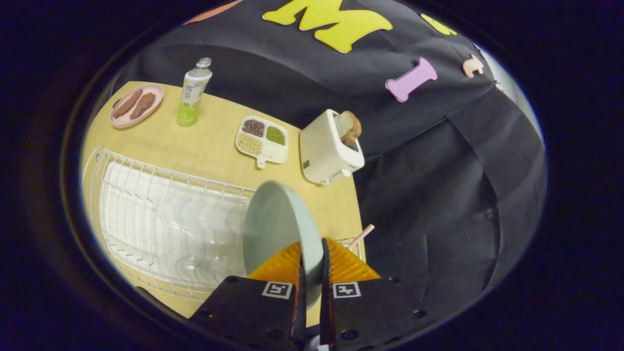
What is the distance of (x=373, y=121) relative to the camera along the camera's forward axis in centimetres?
69.2

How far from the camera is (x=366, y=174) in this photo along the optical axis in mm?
1007

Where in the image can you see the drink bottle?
(194, 92)

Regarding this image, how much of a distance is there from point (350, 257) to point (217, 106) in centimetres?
59.6

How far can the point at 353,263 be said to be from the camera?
0.094m

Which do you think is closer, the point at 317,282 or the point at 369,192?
the point at 317,282

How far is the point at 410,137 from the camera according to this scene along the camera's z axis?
0.809 m

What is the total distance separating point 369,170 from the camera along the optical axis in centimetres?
99.8

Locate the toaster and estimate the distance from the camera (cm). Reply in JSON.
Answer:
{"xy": [326, 148], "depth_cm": 42.9}

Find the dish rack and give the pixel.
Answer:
(161,219)

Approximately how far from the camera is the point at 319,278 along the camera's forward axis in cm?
9.1

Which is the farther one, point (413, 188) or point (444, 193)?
point (413, 188)

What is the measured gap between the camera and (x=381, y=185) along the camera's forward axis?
35.35 inches

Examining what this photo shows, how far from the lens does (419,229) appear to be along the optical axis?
63.2 centimetres

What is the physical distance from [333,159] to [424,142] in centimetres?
70.0

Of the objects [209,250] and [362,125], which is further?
[362,125]

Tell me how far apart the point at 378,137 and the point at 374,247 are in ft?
2.362

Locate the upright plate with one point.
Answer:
(273, 224)

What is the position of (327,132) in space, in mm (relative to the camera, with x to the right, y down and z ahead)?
(34, -159, 445)

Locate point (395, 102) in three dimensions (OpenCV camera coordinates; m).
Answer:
(0.368, -0.414, 0.580)

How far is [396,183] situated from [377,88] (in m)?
0.598
